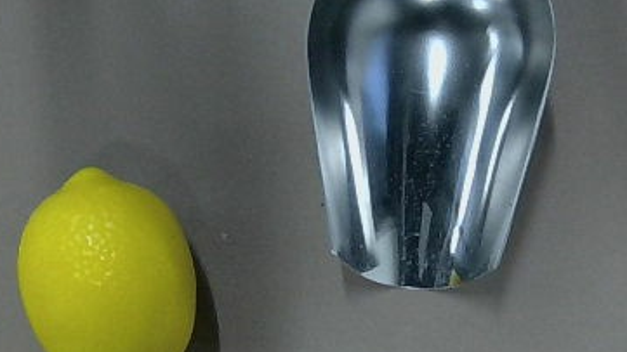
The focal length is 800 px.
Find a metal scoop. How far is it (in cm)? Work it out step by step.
Position in the image: (431, 19)
Edge pixels: (310, 67), (551, 67)
Span in pixels = 551 - 310 = 241 px
Physical span: about 9.7 cm
Distance from the camera = focal length * physical span / span in pixels = 800 * 9.7 / 241 = 32.2 cm
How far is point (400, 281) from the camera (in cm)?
34.9
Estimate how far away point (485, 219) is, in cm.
33.6
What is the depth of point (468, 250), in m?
0.340
